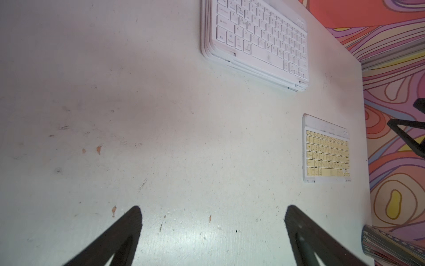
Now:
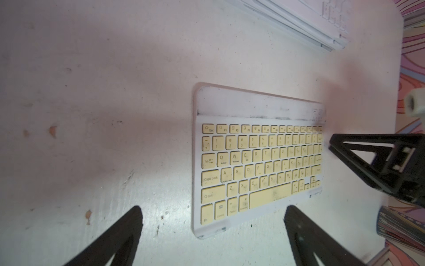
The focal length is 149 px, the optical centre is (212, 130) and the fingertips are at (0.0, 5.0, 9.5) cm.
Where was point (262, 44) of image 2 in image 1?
[241, 89]
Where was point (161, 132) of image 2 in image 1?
[167, 151]
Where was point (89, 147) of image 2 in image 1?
[119, 161]
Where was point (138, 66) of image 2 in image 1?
[154, 107]
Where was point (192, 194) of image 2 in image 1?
[188, 199]
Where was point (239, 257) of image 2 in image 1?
[226, 259]
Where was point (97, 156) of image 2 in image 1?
[123, 167]
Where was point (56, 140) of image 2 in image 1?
[100, 155]
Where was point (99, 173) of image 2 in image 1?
[124, 179]
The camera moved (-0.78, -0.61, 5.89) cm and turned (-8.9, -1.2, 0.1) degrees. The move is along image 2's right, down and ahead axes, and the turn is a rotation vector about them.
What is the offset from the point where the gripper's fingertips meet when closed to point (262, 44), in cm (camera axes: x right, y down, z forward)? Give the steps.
In image 1: (241, 89)
Lens distortion: small, but non-square pixels can throw off triangulation
Estimated depth ≈ 18.8 cm
Right of the camera ≈ 6.3 cm
Down from the camera ≈ -10.3 cm
Offset = (right, down, depth) − fingertips = (6.3, -10.3, 18.8) − (0.0, 5.0, 9.5) = (6.3, -15.3, 9.3) cm
If I closed now, would that point be between the fingertips? no
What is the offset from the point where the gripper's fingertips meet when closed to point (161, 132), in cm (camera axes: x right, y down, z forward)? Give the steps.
In image 1: (167, 151)
Lens distortion: small
With the camera's turn undone = (167, 151) rotated by (8.9, 1.2, -0.1) degrees = (171, 128)
Disparity in x = 171 − 161 = 10 px
Pixels from centre = 171 − 212 = -41 px
Depth = (focal length × move right − pixels from centre × move ahead) / disparity = (149 × (-0.78) − (-41) × 5.89) / 10 = (-116.22 − (-241.49)) / 10 = 125.27 / 10 = 12.5 cm
Right of the camera = (x − centre x) × depth / focal length = (161 − 212) × 12.5 / 149 = -4.3 cm
Down from the camera = (y − centre y) × depth / focal length = (132 − 130) × 12.5 / 149 = 0.2 cm
Offset = (right, down, depth) − fingertips = (-4.3, 0.2, 12.5) − (0.0, 5.0, 9.5) = (-4.3, -4.8, 3.0) cm
If I closed now, would that point be between the fingertips? no
